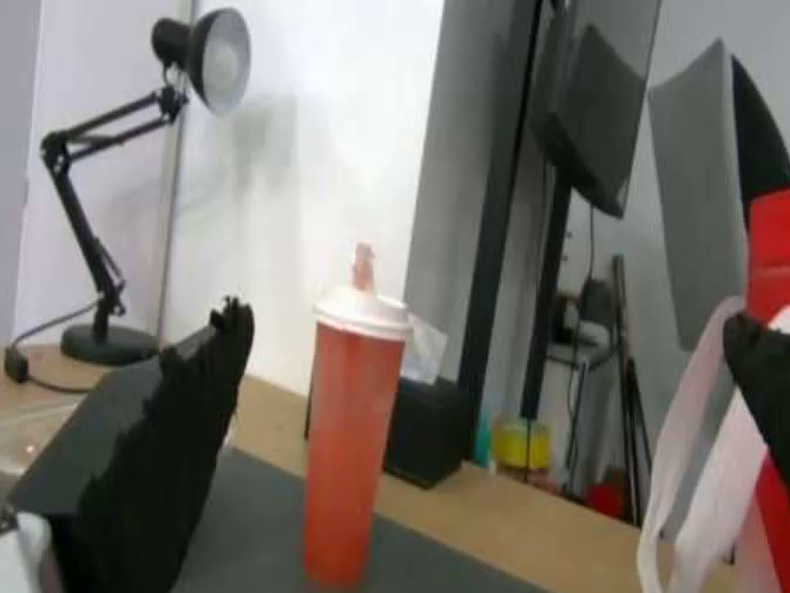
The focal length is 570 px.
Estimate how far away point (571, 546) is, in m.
0.699
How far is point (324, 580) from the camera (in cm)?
49.8
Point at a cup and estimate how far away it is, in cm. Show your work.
Location: (361, 328)
Endpoints: (310, 434), (387, 439)
Apparent size = √((387 − 310)² + (439 − 434)²) = 77 px
True size ≈ 6.6 cm
Distance from the camera = focal length × true size / apparent size = 570 × 6.6 / 77 = 48.9 cm
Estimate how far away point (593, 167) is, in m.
1.105
